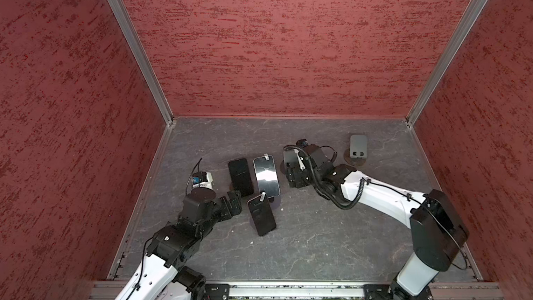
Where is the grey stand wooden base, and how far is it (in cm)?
(358, 142), 103.8 cm
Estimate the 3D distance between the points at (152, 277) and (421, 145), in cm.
118.8
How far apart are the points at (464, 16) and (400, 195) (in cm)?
75.9
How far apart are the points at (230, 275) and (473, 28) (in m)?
1.168
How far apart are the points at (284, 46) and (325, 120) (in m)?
0.423
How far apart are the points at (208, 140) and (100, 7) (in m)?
0.597
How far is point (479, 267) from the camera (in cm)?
85.7
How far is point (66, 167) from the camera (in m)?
0.667
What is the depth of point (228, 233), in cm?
88.0
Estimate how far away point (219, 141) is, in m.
1.141
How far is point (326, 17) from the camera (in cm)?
88.2
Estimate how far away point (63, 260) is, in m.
0.661
